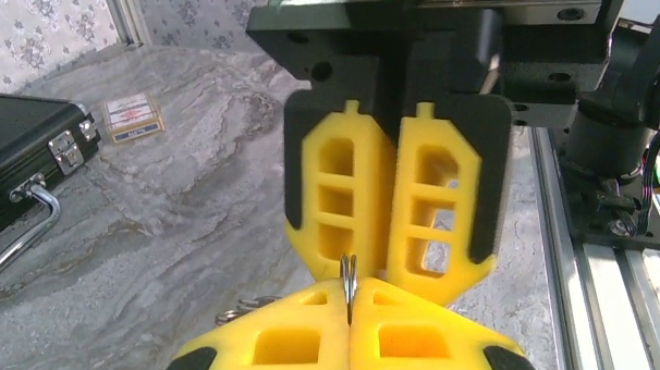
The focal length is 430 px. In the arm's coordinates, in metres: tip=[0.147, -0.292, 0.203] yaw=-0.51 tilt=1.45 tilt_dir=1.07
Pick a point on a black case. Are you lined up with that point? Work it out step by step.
Black case: pixel (24, 125)
Spot straight below the gripper: (346, 303)
Error right in the picture ~ -0.321 m
Error up in the picture ~ 0.294 m
Picture right, in the arm's axes = (cos(yaw), sin(yaw)) = (cos(-0.51), sin(-0.51)) = (0.873, -0.488)
Picture up, in the arm's axes = (-sin(yaw), cos(yaw)) = (0.488, 0.873)
Move = error right * picture right + error up * picture up = -0.321 * (0.873, -0.488) + 0.294 * (0.488, 0.873) = (-0.137, 0.413) m
Goal = tip + move = (0.147, -0.292) + (-0.137, 0.413) = (0.010, 0.121) m
Length of the move = sqrt((-0.137)**2 + 0.413**2) = 0.435 m
Lined up (within 0.02 m)? 0.435 >= 0.02, so no
